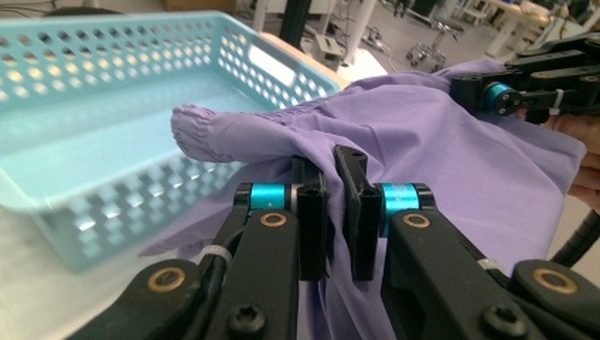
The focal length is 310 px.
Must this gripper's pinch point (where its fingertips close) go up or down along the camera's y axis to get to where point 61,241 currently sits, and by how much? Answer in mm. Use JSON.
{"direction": "down", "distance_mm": 34}

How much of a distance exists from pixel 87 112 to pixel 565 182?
0.406 meters

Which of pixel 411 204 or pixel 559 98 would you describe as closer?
pixel 411 204

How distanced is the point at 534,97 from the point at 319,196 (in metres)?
0.166

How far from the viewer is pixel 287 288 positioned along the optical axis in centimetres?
5.4

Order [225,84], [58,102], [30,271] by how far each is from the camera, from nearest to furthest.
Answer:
[30,271] < [58,102] < [225,84]

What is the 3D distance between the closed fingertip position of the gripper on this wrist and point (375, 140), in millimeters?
46

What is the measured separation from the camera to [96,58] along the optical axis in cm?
31.9

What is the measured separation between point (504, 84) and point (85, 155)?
1.117 ft

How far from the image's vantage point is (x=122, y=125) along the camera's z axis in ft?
1.053

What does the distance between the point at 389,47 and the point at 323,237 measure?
3304mm

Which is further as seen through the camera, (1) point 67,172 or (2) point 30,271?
(1) point 67,172

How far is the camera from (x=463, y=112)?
0.182m

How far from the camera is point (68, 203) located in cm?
15.8

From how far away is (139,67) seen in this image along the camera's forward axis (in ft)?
1.178

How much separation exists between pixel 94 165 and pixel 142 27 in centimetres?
16.6

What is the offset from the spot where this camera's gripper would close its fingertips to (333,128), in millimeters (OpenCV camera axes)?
(6, -28, 35)

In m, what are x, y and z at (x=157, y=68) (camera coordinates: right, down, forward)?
(-0.177, -0.126, 0.380)

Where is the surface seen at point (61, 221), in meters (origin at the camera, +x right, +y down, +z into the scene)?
(-0.129, 0.028, 0.164)

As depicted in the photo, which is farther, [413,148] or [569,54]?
[569,54]

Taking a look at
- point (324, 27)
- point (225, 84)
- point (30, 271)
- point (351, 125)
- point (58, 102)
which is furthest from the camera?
point (324, 27)

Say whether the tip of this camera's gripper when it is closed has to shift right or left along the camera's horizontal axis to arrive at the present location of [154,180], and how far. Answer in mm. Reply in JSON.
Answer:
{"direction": "left", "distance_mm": 104}

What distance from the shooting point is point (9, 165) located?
25.2cm

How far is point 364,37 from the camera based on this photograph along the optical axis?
9.676ft

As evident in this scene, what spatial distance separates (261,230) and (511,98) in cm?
17.8

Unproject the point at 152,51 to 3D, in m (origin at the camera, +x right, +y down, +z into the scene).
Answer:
(-0.175, -0.140, 0.361)

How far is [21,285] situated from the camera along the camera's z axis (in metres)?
0.194
